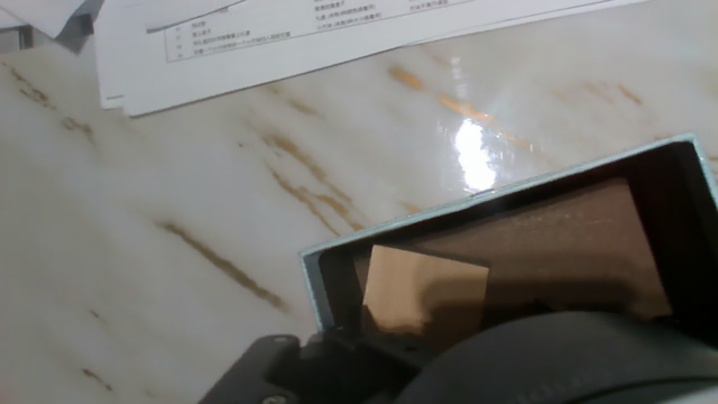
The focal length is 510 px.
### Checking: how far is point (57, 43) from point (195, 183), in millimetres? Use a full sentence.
Between point (57, 43) and point (195, 183), the distance is 125 mm.

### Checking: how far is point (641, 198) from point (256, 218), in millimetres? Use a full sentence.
Between point (641, 198) and point (256, 218), the distance is 191 mm.

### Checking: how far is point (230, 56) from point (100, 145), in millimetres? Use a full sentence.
Between point (230, 56) and point (100, 145), the distance is 93 mm.

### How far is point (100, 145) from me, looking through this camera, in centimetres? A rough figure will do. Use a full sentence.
Relative to the camera, point (100, 145) sits at a depth of 30 cm.

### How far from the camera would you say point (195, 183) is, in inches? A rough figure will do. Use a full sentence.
From the viewpoint of this photo, point (195, 183) is 11 in away.

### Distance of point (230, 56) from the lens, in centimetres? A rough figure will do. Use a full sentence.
Point (230, 56) appears at a camera distance of 28 cm.

